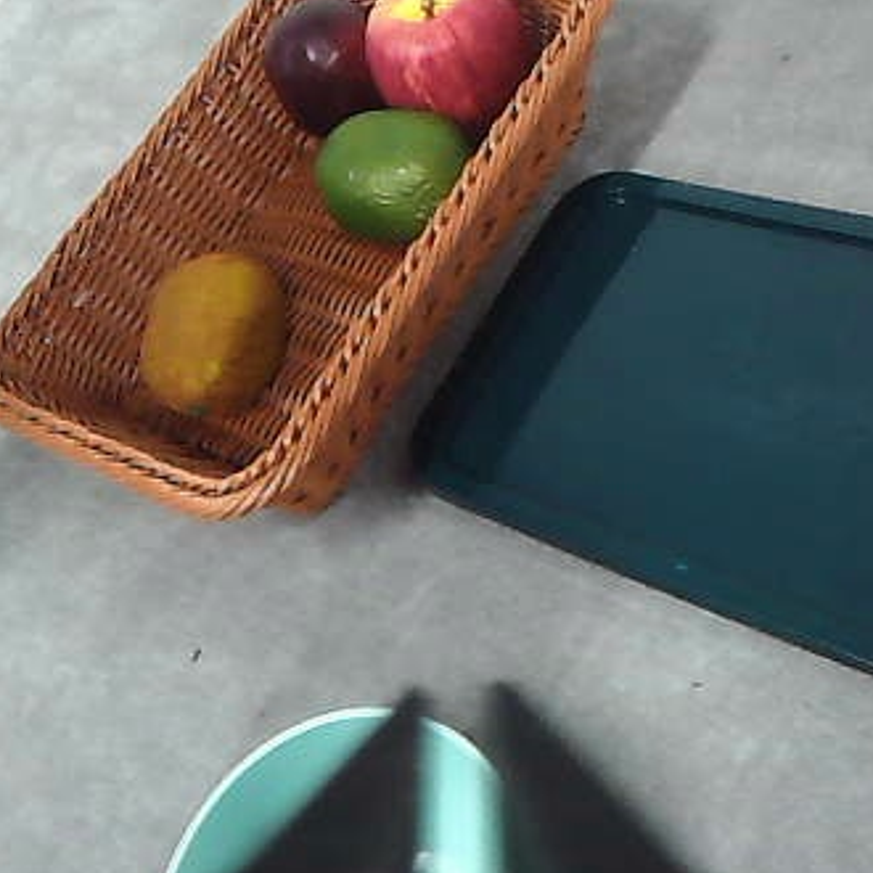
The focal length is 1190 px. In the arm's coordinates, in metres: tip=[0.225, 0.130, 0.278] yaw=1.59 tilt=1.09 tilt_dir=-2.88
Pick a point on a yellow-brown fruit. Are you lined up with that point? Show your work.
Yellow-brown fruit: at (215, 332)
Where the gripper would land if lowered vertically: below the image
Offset right in the image ≈ -0.185 m
Offset up in the image ≈ 0.277 m
Image right, in the arm's axes = (cos(yaw), sin(yaw)) = (cos(1.59), sin(1.59)) = (-0.019, 1.000)
Image up, in the arm's axes = (-sin(yaw), cos(yaw)) = (-1.000, -0.019)
Move = offset right × image right + offset up × image up = -0.185 × (-0.019, 1.000) + 0.277 × (-1.000, -0.019) = (-0.273, -0.190) m
Target = tip + move = (0.225, 0.130) + (-0.273, -0.190) = (-0.048, -0.060) m
Length of the move = √((-0.273)² + (-0.190)²) = 0.333 m
Lined up (within 0.02 m)? 0.333 ≥ 0.02, so no
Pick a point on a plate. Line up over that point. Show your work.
Plate: at (858, 445)
Where the gripper would land if lowered vertically: below the image
Offset right in the image ≈ 0.041 m
Offset up in the image ≈ 0.192 m
Image right, in the arm's axes = (cos(yaw), sin(yaw)) = (cos(1.59), sin(1.59)) = (-0.019, 1.000)
Image up, in the arm's axes = (-sin(yaw), cos(yaw)) = (-1.000, -0.019)
Move = offset right × image right + offset up × image up = 0.041 × (-0.019, 1.000) + 0.192 × (-1.000, -0.019) = (-0.193, 0.037) m
Target = tip + move = (0.225, 0.130) + (-0.193, 0.037) = (0.032, 0.167) m
Length of the move = √((-0.193)² + 0.037²) = 0.197 m
Lined up already (within 0.02 m)? 0.197 ≥ 0.02, so no
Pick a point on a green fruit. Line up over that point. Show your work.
Green fruit: at (395, 167)
Where the gripper would land if lowered vertically: below the image
Offset right in the image ≈ -0.103 m
Offset up in the image ≈ 0.329 m
Image right, in the arm's axes = (cos(yaw), sin(yaw)) = (cos(1.59), sin(1.59)) = (-0.019, 1.000)
Image up, in the arm's axes = (-sin(yaw), cos(yaw)) = (-1.000, -0.019)
Move = offset right × image right + offset up × image up = -0.103 × (-0.019, 1.000) + 0.329 × (-1.000, -0.019) = (-0.327, -0.109) m
Target = tip + move = (0.225, 0.130) + (-0.327, -0.109) = (-0.102, 0.021) m
Length of the move = √((-0.327)² + (-0.109)²) = 0.345 m
Lined up already (within 0.02 m)? 0.345 ≥ 0.02, so no
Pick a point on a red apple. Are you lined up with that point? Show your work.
Red apple: at (448, 38)
Where the gripper would land if lowered vertically: below the image
Offset right in the image ≈ -0.072 m
Offset up in the image ≈ 0.374 m
Image right, in the arm's axes = (cos(yaw), sin(yaw)) = (cos(1.59), sin(1.59)) = (-0.019, 1.000)
Image up, in the arm's axes = (-sin(yaw), cos(yaw)) = (-1.000, -0.019)
Move = offset right × image right + offset up × image up = -0.072 × (-0.019, 1.000) + 0.374 × (-1.000, -0.019) = (-0.373, -0.079) m
Target = tip + move = (0.225, 0.130) + (-0.373, -0.079) = (-0.148, 0.051) m
Length of the move = √((-0.373)² + (-0.079)²) = 0.381 m
Lined up (within 0.02 m)? 0.381 ≥ 0.02, so no
